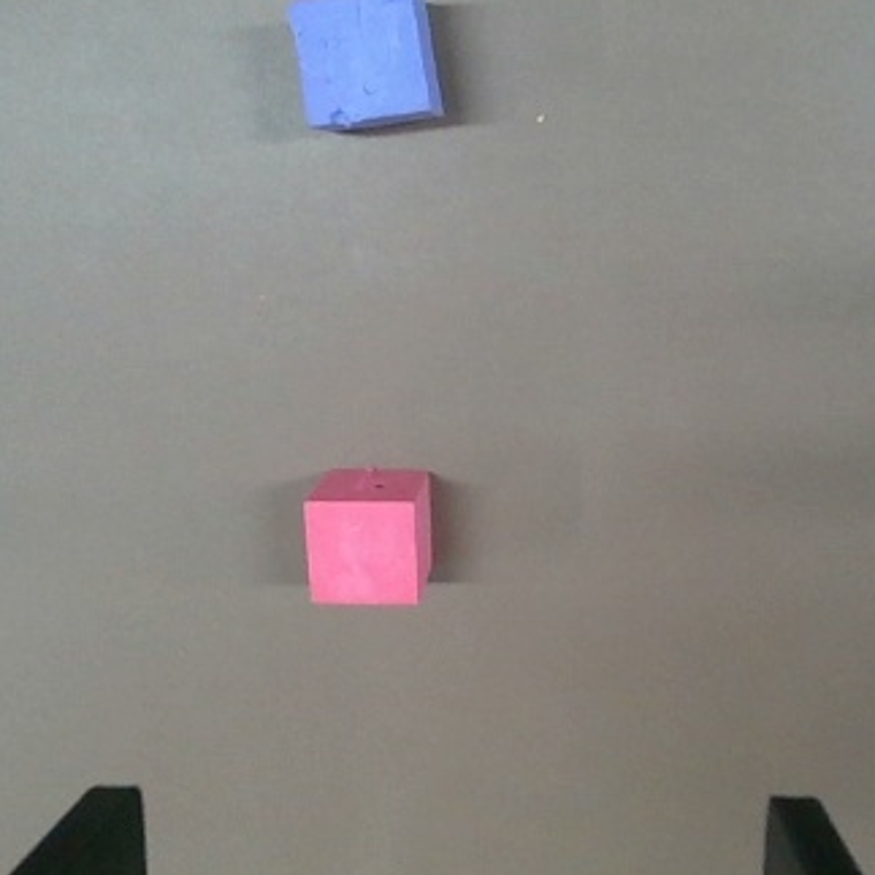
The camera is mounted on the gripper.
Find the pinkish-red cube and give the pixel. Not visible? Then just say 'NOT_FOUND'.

369,537

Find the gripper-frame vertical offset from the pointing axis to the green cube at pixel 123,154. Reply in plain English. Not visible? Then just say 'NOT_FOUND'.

NOT_FOUND

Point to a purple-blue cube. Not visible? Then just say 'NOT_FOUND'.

369,58

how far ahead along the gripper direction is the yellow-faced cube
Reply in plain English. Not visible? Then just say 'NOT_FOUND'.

NOT_FOUND

